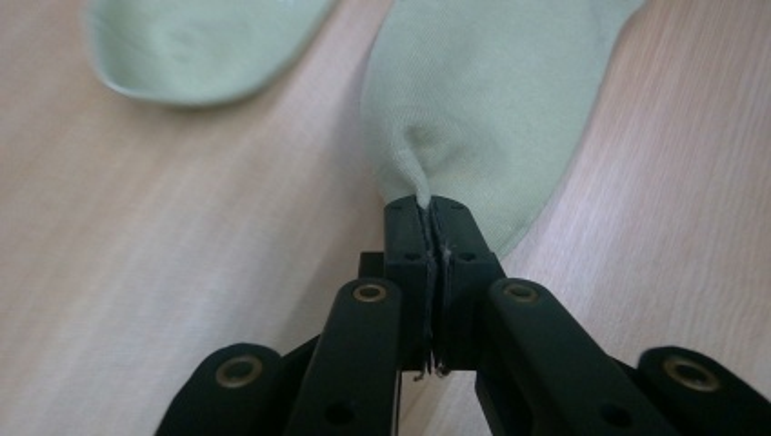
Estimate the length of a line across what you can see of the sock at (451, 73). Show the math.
Real size ≈ 7.8 cm
Edge pixels: (376, 39), (581, 132)
Size in the image = √((581 - 376)² + (132 - 39)²) = 225 px
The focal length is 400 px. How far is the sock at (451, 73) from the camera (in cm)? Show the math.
Depth = focal length · real size / size in the image = 400 · 7.8 / 225 = 13.9 cm
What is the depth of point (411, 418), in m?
0.126
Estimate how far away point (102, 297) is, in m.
0.135
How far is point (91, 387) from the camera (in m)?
0.128
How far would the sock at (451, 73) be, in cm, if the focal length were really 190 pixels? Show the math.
Depth = focal length · real size / size in the image = 190 · 7.8 / 225 = 6.6 cm
